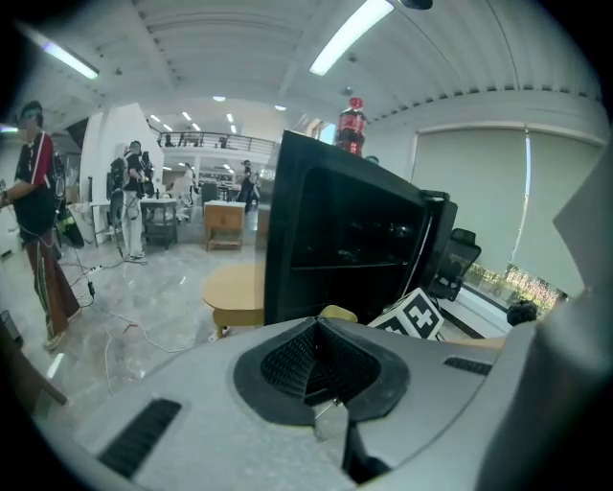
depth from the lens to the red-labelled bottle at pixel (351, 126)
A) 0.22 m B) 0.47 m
A)
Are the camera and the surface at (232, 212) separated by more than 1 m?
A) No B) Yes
B)
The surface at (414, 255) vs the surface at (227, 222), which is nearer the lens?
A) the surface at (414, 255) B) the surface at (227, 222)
A)
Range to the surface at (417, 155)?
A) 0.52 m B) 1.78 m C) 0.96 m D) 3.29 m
B)
